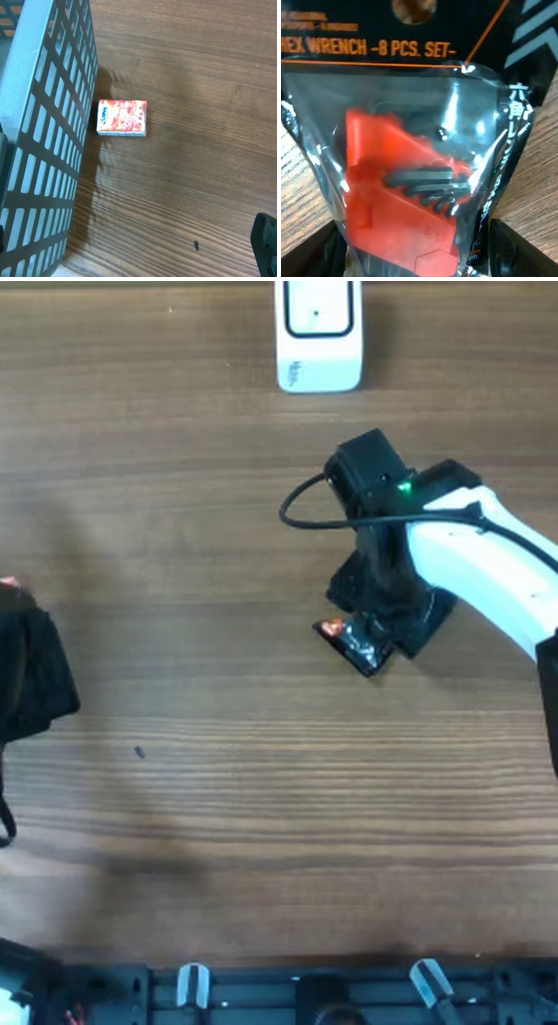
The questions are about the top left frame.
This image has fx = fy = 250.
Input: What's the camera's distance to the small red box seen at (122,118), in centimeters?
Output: Its depth is about 37.1 centimeters.
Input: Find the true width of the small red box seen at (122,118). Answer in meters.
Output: I'd say 0.074 meters.
